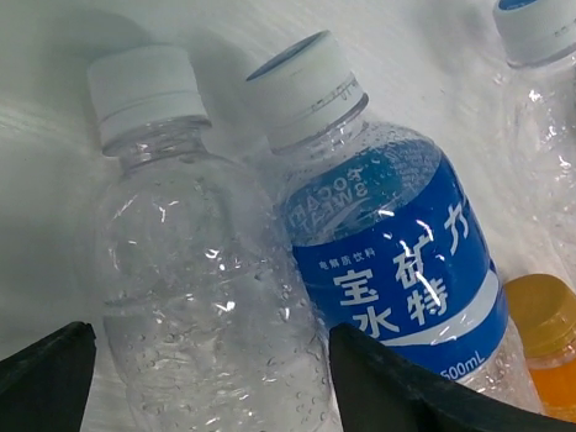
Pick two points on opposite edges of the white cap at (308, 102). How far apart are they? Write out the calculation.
Physical span ≈ 2.5 cm
Endpoints: (282, 54), (324, 131)
Apparent span = sqrt((324 - 282)^2 + (131 - 54)^2) = 88 px
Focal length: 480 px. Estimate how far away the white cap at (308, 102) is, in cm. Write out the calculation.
Depth = focal length * physical span / apparent span = 480 * 2.5 / 88 = 13.6 cm
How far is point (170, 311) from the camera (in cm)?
16.5
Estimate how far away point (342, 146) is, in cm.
13.8
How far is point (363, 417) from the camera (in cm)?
11.8
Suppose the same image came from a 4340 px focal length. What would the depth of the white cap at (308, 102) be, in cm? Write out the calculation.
Depth = focal length * physical span / apparent span = 4340 * 2.5 / 88 = 123.3 cm
